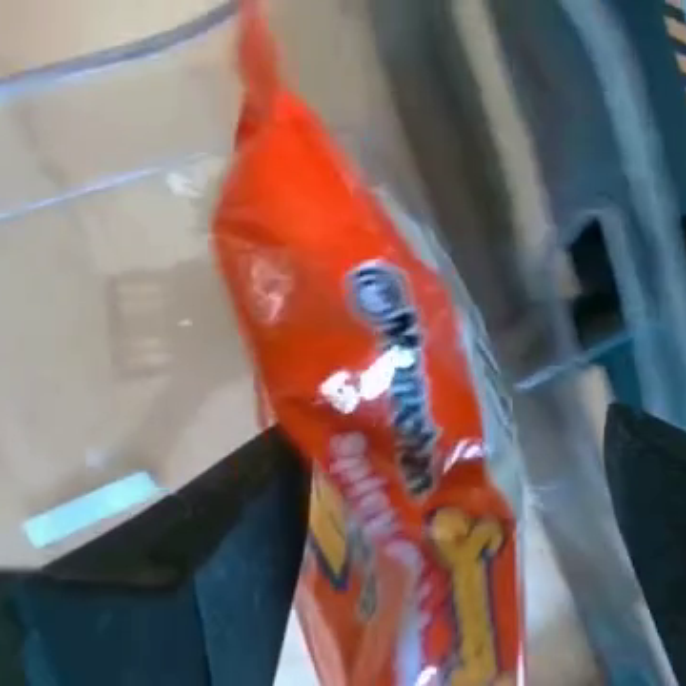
Input: Teleop question: on the wrist feed, do I drive up or down to aim at the red packet at pixel x=364, y=439?
Output: Up.
Input: Sideways move to line up with the red packet at pixel x=364, y=439, please. Measure in centimetres.
Output: 1.4 cm to the left.
